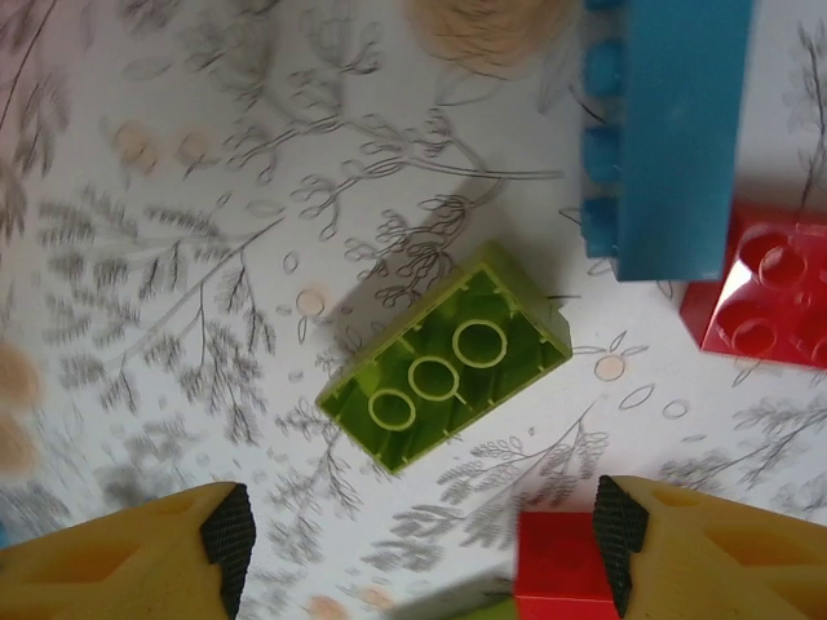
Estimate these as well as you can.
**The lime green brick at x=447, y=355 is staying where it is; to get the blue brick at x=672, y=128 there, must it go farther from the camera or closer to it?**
farther

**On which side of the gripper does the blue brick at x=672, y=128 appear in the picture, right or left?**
right

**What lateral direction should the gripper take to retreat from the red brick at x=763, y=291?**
left

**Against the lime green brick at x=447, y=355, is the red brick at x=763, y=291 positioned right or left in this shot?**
right

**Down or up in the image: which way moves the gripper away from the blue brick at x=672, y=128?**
down

